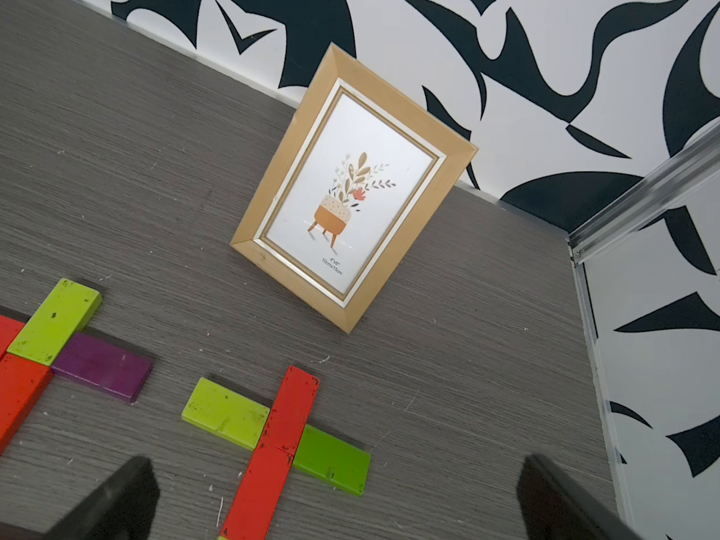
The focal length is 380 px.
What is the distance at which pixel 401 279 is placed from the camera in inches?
17.08

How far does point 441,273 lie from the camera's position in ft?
1.52

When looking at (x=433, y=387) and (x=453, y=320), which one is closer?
(x=433, y=387)

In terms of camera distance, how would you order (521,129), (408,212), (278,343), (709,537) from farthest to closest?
(521,129), (709,537), (278,343), (408,212)

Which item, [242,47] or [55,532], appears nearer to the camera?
[55,532]

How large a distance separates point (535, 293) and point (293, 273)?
1.083 ft

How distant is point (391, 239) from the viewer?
12.98 inches

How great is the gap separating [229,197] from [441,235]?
26.7 centimetres

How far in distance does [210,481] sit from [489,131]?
500mm

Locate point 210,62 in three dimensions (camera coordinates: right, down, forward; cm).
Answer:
(-21.0, -27.2, 51.3)

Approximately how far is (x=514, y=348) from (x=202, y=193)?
0.38m

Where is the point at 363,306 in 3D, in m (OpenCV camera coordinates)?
(0.002, 0.031, 0.350)

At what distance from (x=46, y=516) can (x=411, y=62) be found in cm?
53.3

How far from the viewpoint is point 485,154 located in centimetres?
54.8

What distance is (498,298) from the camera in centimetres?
47.8

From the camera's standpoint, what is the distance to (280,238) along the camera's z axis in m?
0.35

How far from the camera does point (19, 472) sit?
238 mm

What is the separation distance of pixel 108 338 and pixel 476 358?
350 millimetres

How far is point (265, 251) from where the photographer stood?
358 millimetres

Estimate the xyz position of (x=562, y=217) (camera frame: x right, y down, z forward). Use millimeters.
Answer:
(316, -78, 602)

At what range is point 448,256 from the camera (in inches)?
18.93

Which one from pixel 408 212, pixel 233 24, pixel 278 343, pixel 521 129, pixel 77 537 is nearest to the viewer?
pixel 77 537

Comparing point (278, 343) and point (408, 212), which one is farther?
point (278, 343)
